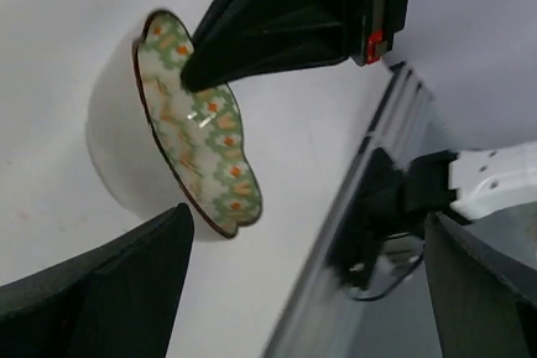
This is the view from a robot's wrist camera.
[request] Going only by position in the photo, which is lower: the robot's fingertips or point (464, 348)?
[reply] Point (464, 348).
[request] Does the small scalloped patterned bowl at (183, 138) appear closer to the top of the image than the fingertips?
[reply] Yes.
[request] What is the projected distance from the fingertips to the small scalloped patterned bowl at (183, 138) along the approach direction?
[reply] 7.4 centimetres.
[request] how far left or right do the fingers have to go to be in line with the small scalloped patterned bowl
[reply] Left 6.3 centimetres.
